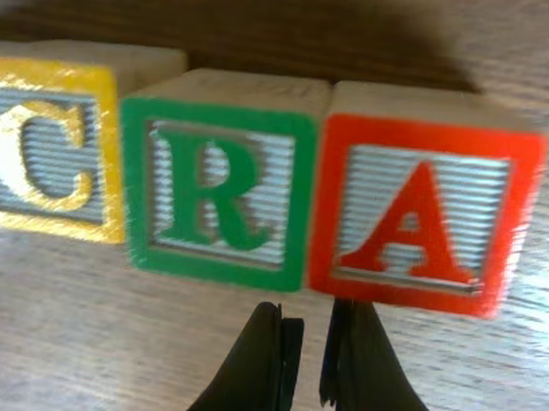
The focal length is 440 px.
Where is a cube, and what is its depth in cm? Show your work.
Location: (221, 125)
Edges: (125, 159), (310, 187)
Size in the image = √((310 − 125)² + (187 − 159)²) = 187 px
Physical size ≈ 2.9 cm
Depth = focal length × physical size ÷ size in the image = 440 × 2.9 ÷ 187 = 6.8 cm
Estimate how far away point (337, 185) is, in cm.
6.5
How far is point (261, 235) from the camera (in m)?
0.07
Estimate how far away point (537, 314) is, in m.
0.10
